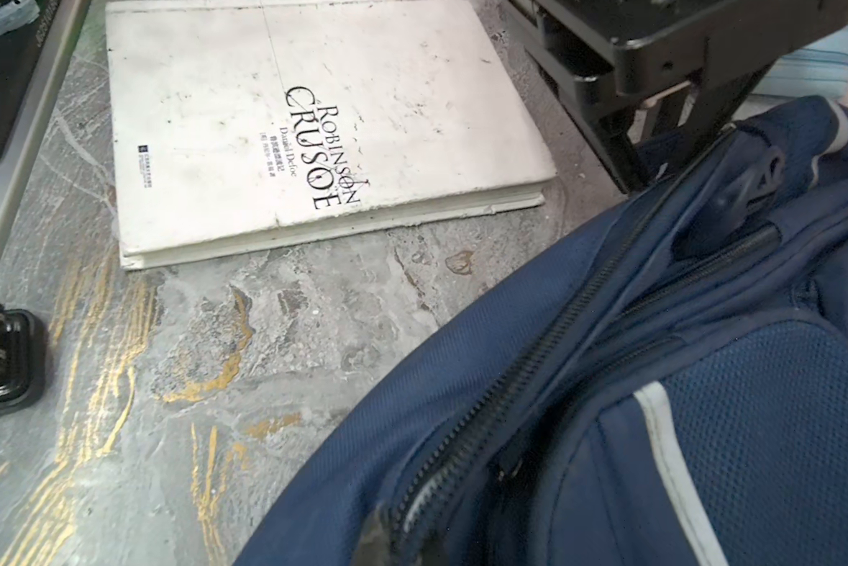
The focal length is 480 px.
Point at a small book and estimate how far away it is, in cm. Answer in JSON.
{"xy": [313, 117], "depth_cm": 24.8}
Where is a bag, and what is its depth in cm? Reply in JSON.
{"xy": [739, 465], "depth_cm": 13.8}
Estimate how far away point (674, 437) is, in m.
0.138
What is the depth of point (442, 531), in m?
0.083
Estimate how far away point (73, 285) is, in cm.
20.7
